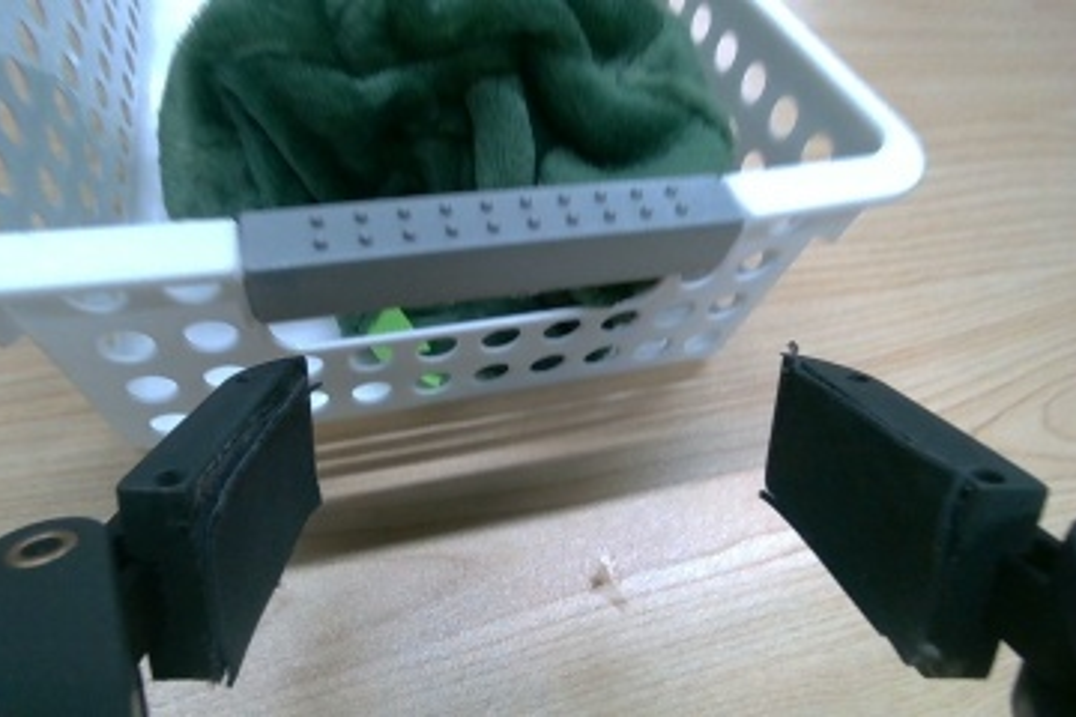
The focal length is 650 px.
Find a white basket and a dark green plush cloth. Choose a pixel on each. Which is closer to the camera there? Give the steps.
White basket: at (156, 282), depth ≈ 9.0 cm
Dark green plush cloth: at (342, 100), depth ≈ 13.6 cm
Depths: 9.0 < 13.6
Closer: white basket
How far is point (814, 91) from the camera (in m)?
0.140
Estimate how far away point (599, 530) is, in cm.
15.2
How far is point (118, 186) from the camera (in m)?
0.178
